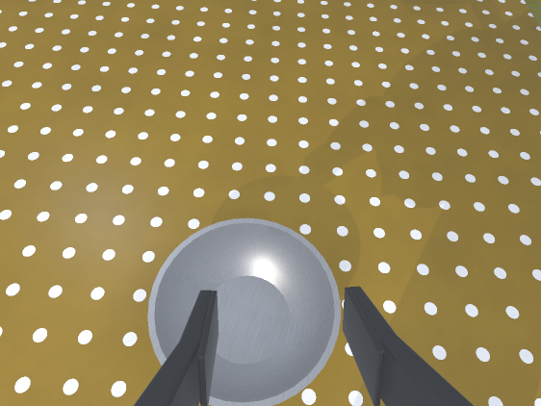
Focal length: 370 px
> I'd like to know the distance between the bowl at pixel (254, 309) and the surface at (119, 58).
24.6 cm
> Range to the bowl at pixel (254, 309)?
20.2 cm
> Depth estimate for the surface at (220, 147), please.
26.7 cm
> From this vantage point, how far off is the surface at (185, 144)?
26.7 cm
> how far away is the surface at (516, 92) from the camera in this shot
31.2 cm
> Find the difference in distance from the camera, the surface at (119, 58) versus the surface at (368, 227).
7.7 cm
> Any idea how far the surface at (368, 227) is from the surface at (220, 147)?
11.8 cm
